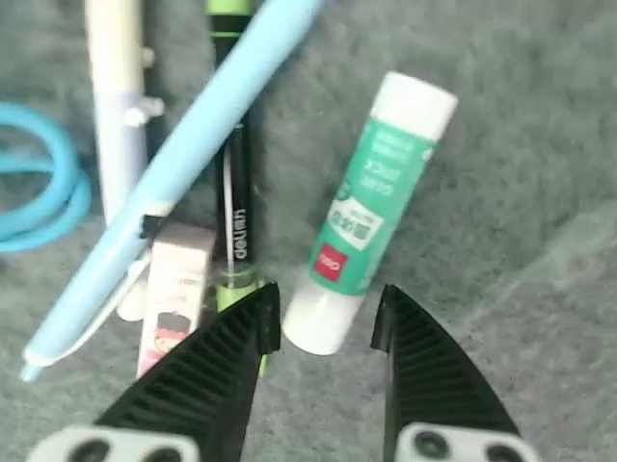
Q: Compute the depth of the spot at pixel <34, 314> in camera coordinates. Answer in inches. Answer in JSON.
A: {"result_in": 6.0}
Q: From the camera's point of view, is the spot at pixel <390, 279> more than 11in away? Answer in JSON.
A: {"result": false}
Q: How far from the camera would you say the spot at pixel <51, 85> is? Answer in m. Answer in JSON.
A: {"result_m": 0.125}
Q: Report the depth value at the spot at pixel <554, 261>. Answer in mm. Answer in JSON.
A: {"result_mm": 139}
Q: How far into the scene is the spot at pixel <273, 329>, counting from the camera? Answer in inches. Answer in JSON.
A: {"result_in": 4.9}
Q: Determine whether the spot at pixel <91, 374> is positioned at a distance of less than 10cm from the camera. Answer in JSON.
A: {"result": false}
